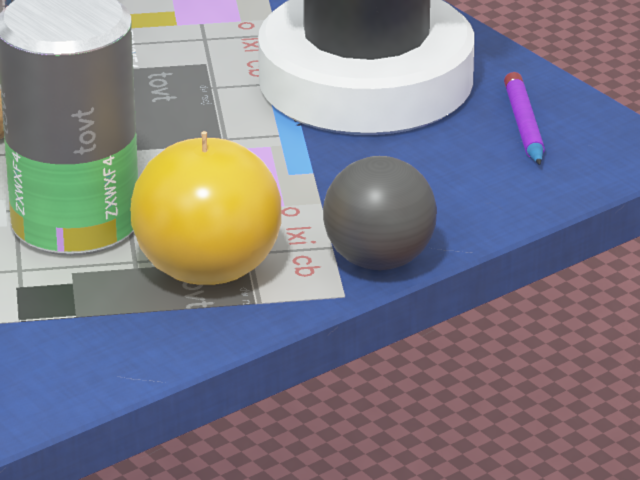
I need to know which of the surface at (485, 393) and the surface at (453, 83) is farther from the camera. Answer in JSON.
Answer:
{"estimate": "surface at (485, 393)"}
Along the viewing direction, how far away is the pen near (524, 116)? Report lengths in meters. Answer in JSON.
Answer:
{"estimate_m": 1.44}
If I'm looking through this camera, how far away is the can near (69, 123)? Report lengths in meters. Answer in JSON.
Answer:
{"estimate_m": 1.29}
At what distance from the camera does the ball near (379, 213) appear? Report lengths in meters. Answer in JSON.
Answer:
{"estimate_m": 1.29}
